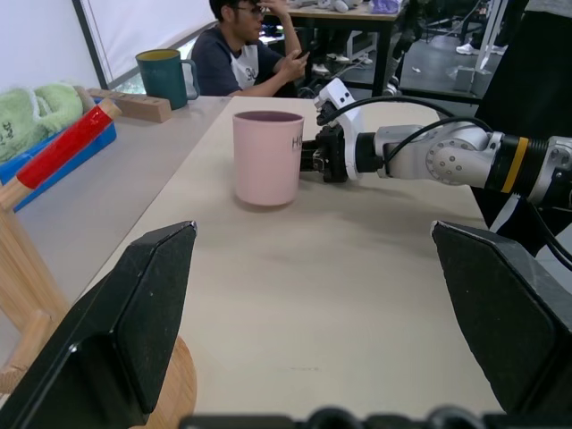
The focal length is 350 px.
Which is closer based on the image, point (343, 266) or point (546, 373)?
point (546, 373)

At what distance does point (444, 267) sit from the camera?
0.10 metres

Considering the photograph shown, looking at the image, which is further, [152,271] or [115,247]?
[115,247]

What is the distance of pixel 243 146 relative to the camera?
381 millimetres

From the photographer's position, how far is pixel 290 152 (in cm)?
38.7

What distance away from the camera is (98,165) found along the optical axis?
0.54m

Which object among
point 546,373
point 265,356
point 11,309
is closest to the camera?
point 546,373

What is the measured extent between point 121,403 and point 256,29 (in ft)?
4.12

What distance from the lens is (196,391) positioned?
253 mm

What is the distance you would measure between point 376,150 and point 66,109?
1.535 ft

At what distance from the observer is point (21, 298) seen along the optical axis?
0.18m

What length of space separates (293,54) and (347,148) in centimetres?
83.8

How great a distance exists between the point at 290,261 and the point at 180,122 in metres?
0.44

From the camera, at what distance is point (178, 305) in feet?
0.28

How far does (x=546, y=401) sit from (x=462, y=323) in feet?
0.08

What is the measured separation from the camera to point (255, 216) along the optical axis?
0.42m

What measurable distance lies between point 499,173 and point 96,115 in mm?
354

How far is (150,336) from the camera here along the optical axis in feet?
0.23

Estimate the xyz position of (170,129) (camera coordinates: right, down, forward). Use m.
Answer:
(-0.215, -0.163, 0.654)

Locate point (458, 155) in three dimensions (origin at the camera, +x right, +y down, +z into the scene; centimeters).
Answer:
(17.6, -6.3, 35.7)

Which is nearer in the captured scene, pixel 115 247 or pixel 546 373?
pixel 546 373

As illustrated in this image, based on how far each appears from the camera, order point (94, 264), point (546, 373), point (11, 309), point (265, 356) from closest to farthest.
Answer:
point (546, 373) → point (11, 309) → point (265, 356) → point (94, 264)

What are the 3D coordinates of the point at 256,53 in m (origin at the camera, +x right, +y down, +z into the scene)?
(-0.101, -0.574, 1.228)
